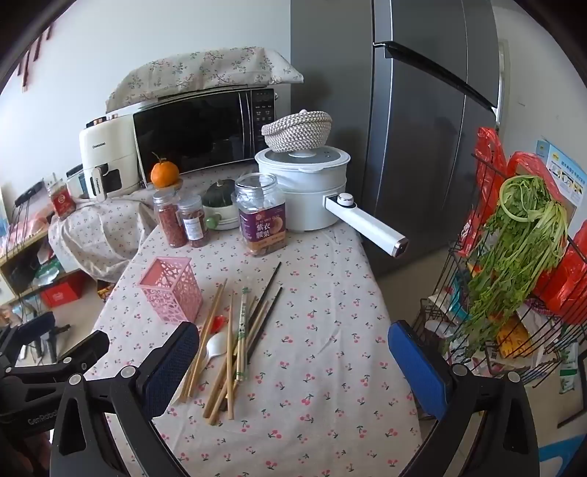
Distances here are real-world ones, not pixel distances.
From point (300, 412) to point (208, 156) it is 69.8cm.
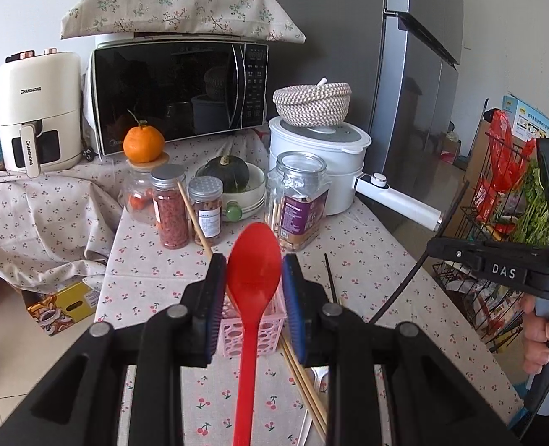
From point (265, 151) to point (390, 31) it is 52.2cm.
